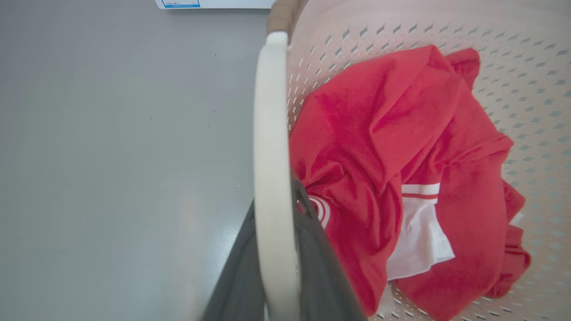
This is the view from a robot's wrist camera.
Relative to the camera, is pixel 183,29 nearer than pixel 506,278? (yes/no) No.
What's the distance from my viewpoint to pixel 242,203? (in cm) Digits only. 22.3
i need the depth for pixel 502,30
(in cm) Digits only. 14.9
